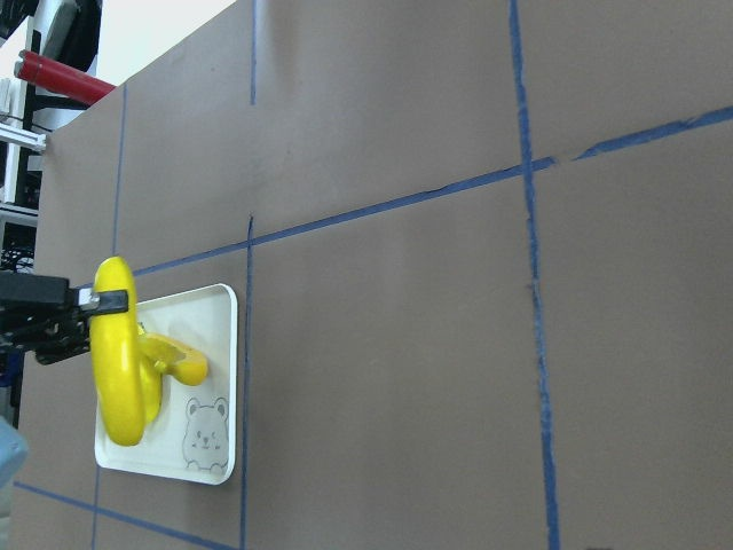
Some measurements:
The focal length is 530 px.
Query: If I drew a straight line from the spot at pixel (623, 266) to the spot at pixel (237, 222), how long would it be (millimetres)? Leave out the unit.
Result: 520
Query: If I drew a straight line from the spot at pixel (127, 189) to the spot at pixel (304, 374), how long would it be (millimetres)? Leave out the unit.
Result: 586
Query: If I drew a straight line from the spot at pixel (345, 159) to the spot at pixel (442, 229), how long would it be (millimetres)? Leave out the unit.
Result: 172
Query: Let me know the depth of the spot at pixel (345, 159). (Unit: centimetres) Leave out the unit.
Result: 64.0
